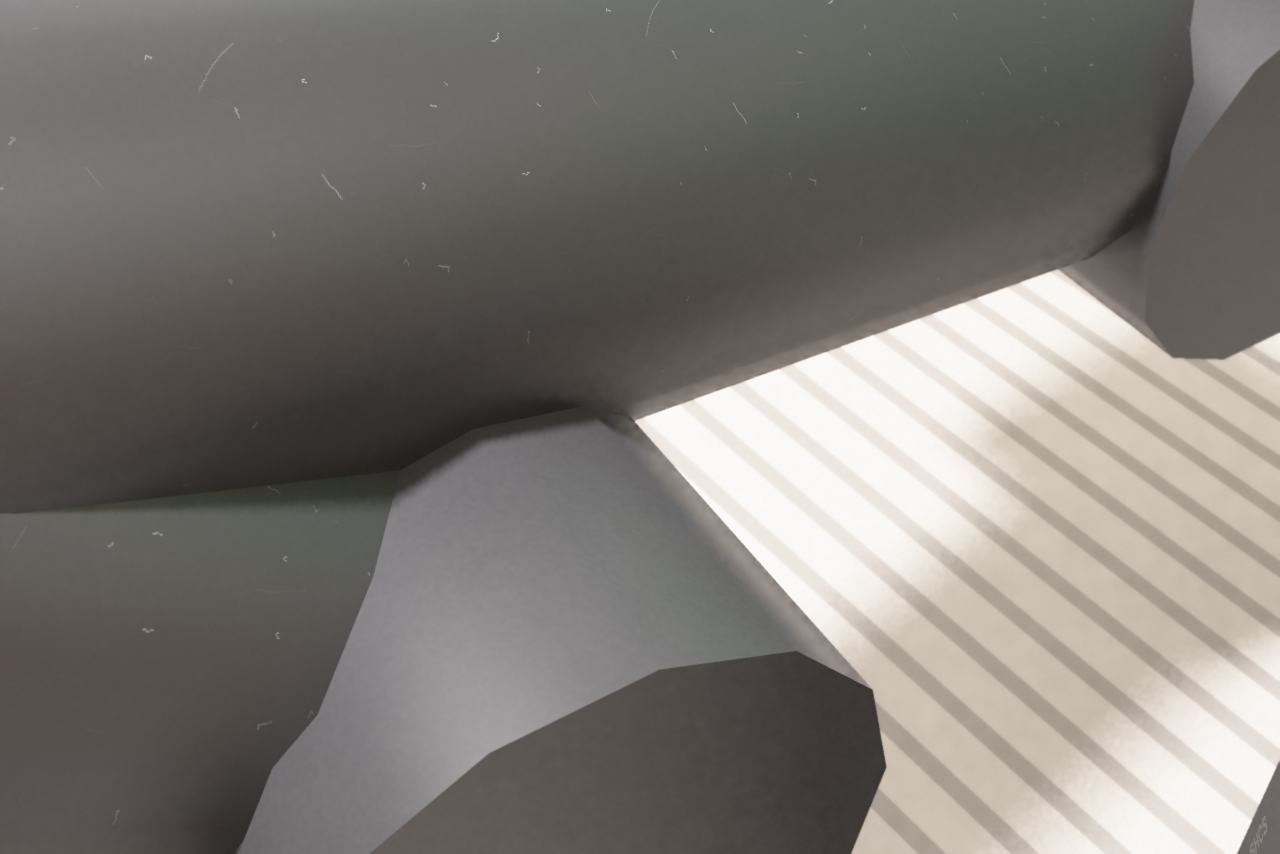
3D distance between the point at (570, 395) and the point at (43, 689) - 6.8 centimeters
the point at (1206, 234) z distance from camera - 27.8 centimeters
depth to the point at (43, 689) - 12.9 centimeters
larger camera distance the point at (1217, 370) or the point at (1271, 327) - the point at (1217, 370)
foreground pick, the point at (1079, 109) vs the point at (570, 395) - the point at (570, 395)
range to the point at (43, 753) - 13.1 centimeters
